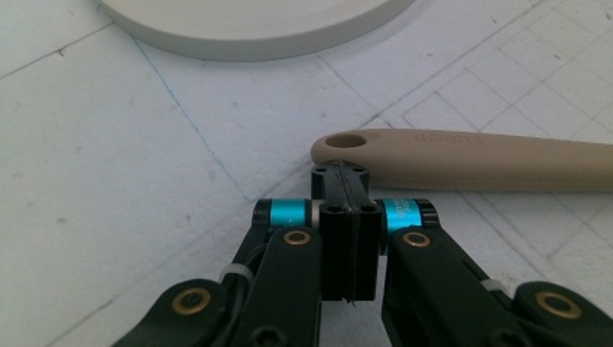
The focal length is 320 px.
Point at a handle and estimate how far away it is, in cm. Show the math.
Location: (419, 159)
Endpoints: (460, 189), (463, 133)
Size in pixels = sqrt((463 - 460)**2 + (189 - 133)**2) = 56 px
Physical size ~ 2.0 cm
Distance = focal length * physical size / size in pixels = 320 * 2.0 / 56 = 11.4 cm
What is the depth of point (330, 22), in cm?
14.1
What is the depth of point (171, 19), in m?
0.15
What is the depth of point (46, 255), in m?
0.12
